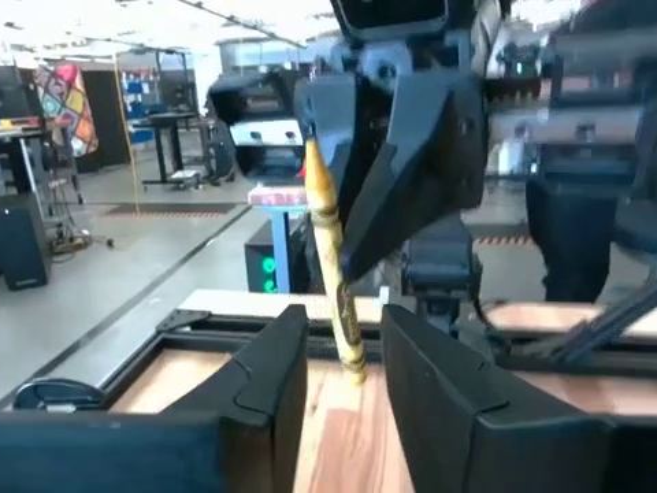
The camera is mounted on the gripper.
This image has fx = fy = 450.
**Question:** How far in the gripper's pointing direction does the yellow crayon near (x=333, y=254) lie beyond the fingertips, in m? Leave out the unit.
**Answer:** 0.031

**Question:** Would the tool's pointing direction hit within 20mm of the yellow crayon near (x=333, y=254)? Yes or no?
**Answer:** yes

